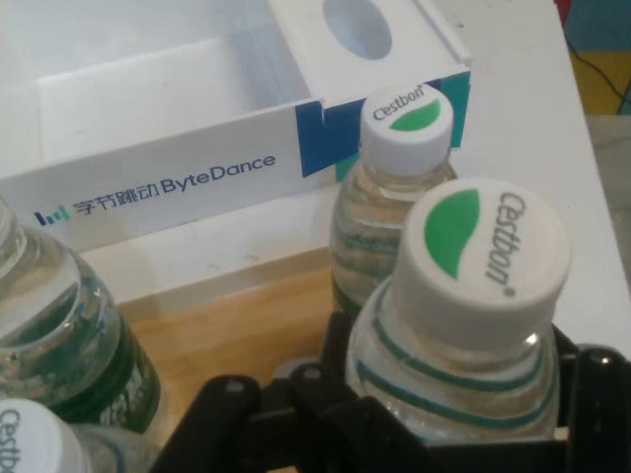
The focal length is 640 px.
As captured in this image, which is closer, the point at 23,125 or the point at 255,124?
the point at 255,124

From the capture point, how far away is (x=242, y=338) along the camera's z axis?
1.242 feet

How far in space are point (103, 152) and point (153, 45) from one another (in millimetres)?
209

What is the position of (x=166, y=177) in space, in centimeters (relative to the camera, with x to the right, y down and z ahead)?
(-9.4, -3.7, 40.2)

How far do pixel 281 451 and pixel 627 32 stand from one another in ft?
3.941

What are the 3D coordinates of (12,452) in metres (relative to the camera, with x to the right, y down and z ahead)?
(-0.073, 0.052, 0.155)

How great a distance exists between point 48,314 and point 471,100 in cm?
37.7

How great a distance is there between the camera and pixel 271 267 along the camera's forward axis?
0.395m

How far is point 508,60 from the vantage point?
0.534 m

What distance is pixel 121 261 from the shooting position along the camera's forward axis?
1.382ft

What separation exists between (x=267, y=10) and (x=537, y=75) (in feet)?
0.732

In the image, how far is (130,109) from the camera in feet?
1.676

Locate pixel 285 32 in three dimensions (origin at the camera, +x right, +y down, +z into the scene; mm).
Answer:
(-20, -142, 442)

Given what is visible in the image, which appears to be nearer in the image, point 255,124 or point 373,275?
point 373,275

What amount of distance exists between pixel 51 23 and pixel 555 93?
0.399 metres

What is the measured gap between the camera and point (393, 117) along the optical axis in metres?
0.220

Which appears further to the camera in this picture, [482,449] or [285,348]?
[285,348]

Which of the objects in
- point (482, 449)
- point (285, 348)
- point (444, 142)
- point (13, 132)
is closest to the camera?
point (482, 449)

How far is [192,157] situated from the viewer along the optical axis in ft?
1.301

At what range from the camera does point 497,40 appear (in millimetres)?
551

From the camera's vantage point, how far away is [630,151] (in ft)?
4.015

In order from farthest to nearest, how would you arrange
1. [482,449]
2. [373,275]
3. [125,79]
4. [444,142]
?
[125,79]
[373,275]
[444,142]
[482,449]

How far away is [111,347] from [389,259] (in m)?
0.121
